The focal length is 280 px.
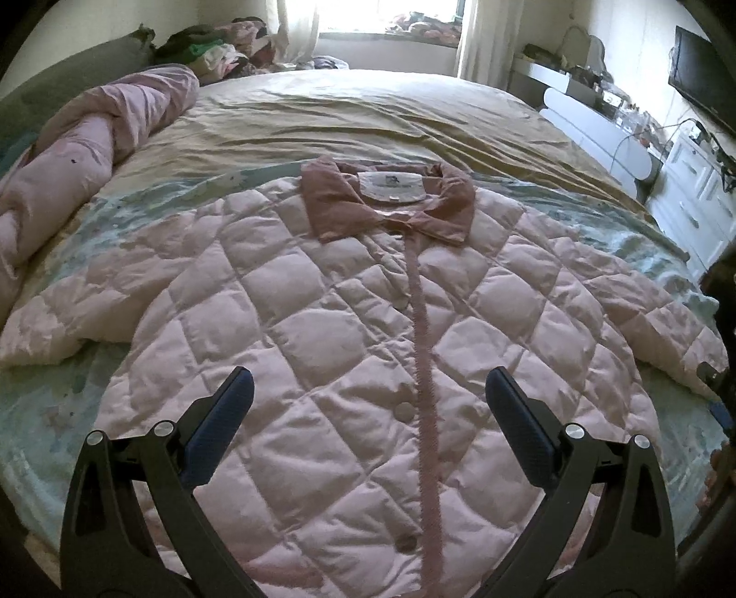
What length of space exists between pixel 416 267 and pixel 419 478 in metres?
0.187

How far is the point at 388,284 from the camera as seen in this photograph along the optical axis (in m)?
0.258

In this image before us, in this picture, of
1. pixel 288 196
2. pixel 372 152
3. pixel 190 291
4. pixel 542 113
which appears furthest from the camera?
pixel 542 113

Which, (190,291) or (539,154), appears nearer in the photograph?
(190,291)

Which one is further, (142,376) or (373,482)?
(142,376)

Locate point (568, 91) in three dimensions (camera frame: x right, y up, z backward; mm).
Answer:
(1368, 1379, -1181)

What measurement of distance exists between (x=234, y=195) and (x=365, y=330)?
265 millimetres

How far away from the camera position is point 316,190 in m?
0.328

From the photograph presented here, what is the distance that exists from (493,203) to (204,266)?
36.5 centimetres

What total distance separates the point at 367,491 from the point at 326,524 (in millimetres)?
36

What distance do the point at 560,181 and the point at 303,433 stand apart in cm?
63.0

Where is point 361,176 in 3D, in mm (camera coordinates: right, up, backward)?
(-9, 164, -374)

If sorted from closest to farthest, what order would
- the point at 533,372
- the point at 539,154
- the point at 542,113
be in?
the point at 533,372 → the point at 539,154 → the point at 542,113

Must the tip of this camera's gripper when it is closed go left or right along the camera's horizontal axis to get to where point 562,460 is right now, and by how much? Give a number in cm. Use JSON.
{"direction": "right", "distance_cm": 5.5}

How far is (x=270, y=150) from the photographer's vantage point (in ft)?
1.597

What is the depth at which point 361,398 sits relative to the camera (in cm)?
19.3

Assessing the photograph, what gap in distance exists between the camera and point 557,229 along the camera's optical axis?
1.044 feet

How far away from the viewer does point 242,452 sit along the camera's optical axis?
0.158 metres

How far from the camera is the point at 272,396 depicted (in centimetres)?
18.7

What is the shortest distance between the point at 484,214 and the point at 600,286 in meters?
0.174

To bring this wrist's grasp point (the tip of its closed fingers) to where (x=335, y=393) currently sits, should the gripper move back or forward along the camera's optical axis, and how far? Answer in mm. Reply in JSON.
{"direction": "forward", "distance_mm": 63}

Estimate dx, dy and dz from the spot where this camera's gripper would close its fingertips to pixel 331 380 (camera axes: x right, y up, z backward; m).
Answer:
(-0.026, -0.028, -0.068)

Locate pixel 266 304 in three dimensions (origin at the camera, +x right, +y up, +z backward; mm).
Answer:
(-88, -9, -237)

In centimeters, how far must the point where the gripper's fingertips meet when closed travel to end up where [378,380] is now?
7.6

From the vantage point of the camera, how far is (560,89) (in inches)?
48.83

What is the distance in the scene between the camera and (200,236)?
283 mm
